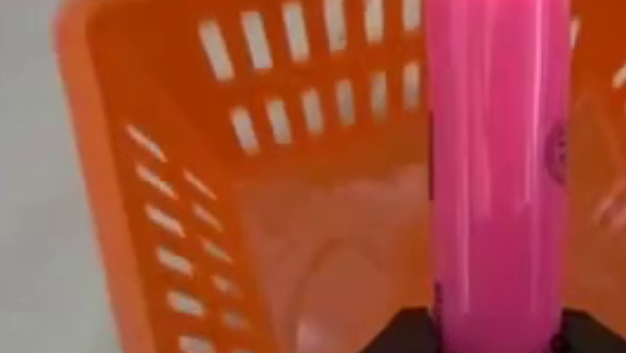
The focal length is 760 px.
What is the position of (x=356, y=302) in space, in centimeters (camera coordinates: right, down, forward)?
(0.9, 2.6, 15.8)

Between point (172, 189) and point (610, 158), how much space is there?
94 mm

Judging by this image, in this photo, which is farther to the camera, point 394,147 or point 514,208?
point 394,147

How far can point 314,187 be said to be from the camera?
16.7 centimetres

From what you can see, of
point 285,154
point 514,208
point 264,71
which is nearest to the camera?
point 514,208

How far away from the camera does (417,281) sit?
158 mm

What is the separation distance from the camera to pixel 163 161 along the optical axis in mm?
133

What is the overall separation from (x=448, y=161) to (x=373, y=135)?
0.078 m

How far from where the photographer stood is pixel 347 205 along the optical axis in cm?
16.5

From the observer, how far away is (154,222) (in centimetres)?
12.0

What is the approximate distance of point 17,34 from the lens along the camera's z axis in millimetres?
187

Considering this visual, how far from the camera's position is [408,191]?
16.4 cm

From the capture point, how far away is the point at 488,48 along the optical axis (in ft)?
0.277

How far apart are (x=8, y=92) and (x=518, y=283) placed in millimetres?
136

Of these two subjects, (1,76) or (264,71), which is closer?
(264,71)

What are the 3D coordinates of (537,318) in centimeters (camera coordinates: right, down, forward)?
(2.7, 1.7, 8.7)

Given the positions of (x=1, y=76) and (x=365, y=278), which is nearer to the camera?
(x=365, y=278)

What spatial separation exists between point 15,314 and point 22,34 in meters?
0.065

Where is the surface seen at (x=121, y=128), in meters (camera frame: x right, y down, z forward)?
(-0.028, -0.007, 0.120)

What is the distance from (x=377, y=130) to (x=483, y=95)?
80 millimetres

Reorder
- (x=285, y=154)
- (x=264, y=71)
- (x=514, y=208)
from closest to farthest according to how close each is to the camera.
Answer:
(x=514, y=208) < (x=264, y=71) < (x=285, y=154)

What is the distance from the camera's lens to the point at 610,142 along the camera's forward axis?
0.163 meters

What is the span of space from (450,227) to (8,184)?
4.67 inches
